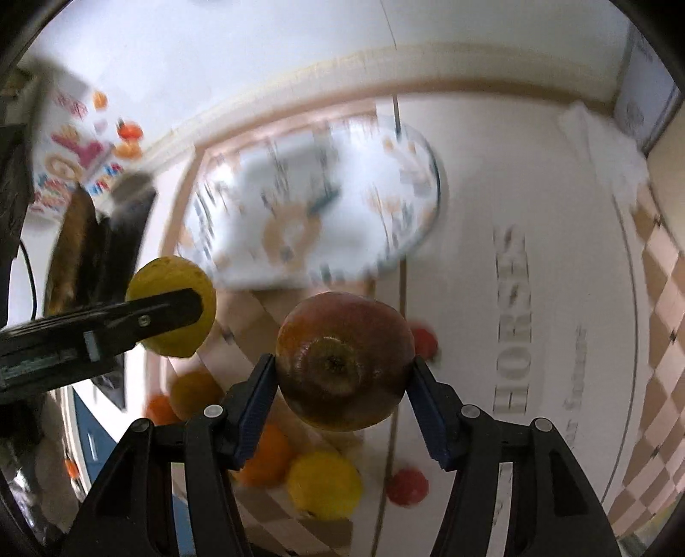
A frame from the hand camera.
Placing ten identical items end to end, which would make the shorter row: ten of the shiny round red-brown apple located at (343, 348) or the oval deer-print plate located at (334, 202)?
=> The shiny round red-brown apple
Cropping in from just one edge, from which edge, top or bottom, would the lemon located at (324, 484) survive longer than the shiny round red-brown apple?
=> Top
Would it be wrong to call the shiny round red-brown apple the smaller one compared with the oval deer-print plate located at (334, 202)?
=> No
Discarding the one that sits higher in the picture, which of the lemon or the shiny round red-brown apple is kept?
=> The lemon
